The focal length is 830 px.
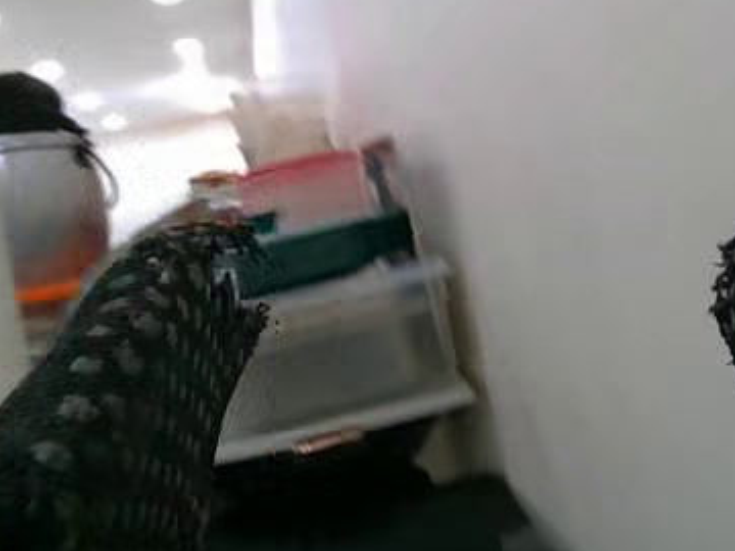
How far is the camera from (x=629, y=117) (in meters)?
0.429

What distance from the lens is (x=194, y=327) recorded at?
84 millimetres

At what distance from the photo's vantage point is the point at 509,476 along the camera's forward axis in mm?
825

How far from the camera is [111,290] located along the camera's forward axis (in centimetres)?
8.1

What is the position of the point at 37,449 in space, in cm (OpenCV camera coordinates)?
(-2.5, 1.3, 6.5)

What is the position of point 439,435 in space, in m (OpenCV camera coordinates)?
(0.082, 0.180, 0.957)

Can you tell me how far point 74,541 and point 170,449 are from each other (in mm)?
14

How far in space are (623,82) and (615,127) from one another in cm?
2.8

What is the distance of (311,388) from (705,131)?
58.1cm

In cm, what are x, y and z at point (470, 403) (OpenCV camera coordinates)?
(10.7, 13.1, 87.2)

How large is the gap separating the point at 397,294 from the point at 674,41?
20.59 inches

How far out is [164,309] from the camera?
79 mm

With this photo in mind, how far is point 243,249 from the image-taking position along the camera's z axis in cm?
10.0

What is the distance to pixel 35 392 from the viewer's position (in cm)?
6.9

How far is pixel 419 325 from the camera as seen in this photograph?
875 millimetres

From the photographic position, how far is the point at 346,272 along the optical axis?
0.879 meters

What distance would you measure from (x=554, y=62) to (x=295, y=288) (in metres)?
0.430

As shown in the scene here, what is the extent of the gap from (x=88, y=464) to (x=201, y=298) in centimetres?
2.4
